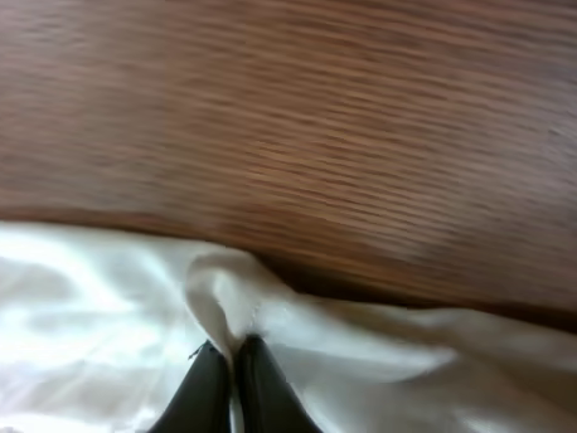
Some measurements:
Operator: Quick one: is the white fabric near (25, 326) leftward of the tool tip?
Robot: Yes
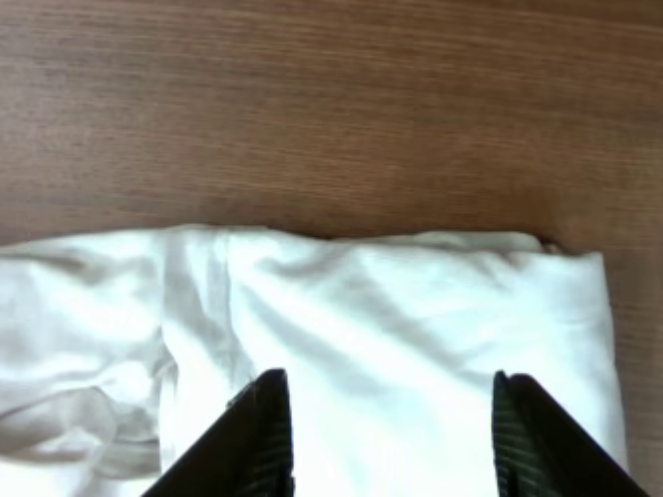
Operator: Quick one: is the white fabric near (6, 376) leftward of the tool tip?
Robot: Yes
